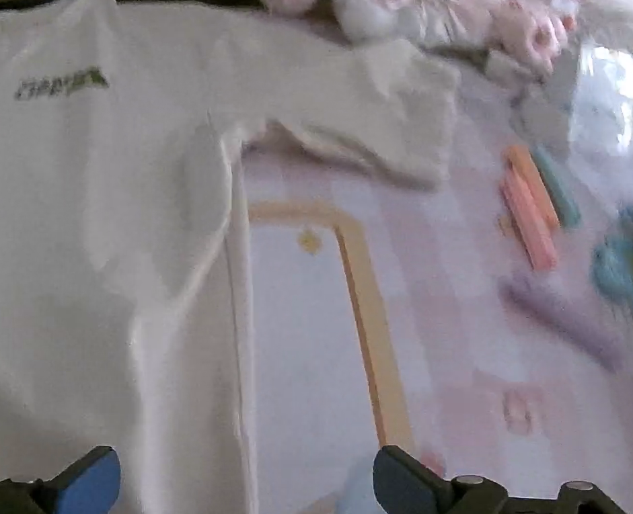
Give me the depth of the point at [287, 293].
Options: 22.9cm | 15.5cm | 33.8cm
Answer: 22.9cm
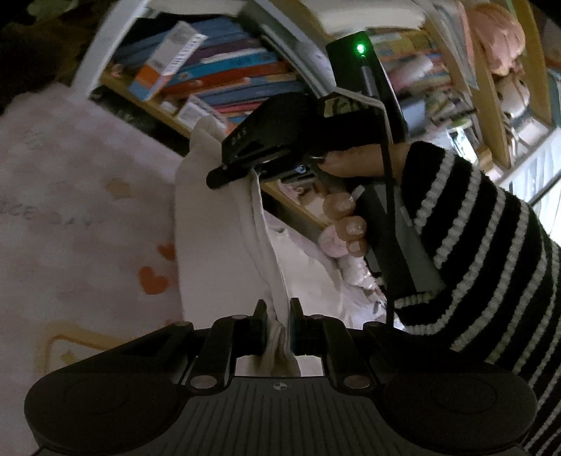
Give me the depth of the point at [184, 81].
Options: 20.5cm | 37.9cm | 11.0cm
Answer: 37.9cm
